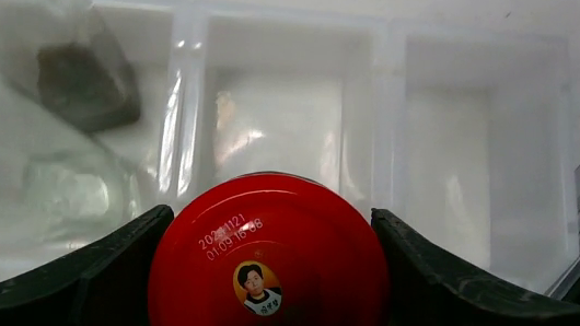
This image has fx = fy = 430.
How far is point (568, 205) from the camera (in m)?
0.258
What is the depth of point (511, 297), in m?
0.073
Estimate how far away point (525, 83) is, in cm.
28.6
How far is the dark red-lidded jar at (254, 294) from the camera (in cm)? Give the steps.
True size ≈ 5.8 cm
Endpoints: (149, 294), (387, 294)
Size in pixels = 387 - 149 = 238 px
Distance = focal length · true size / size in pixels = 430 · 5.8 / 238 = 10.5 cm
